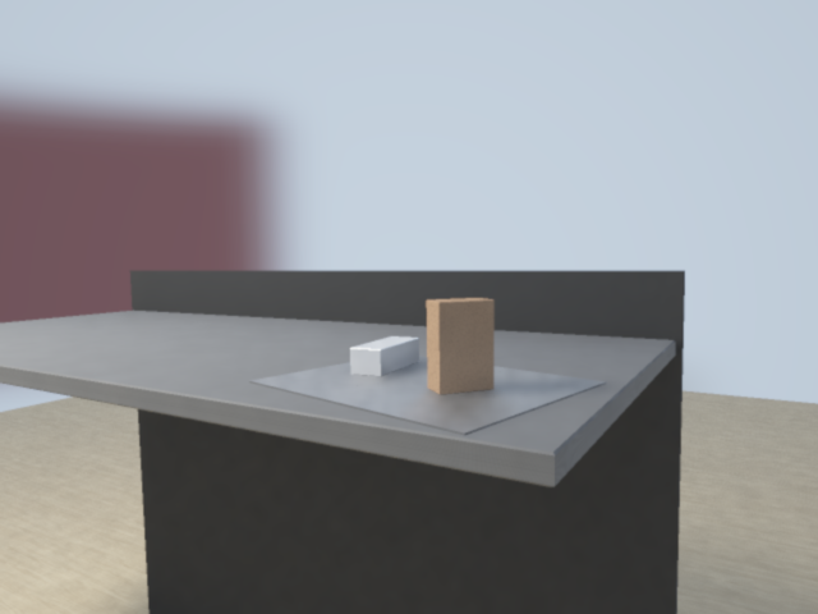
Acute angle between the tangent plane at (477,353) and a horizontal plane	90 degrees
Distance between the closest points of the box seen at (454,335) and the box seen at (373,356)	0.09 m
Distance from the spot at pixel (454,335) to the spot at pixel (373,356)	0.14 m
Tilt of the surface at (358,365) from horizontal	90 degrees
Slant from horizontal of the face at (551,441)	0 degrees
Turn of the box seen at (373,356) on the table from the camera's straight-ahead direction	26 degrees
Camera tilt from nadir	85 degrees
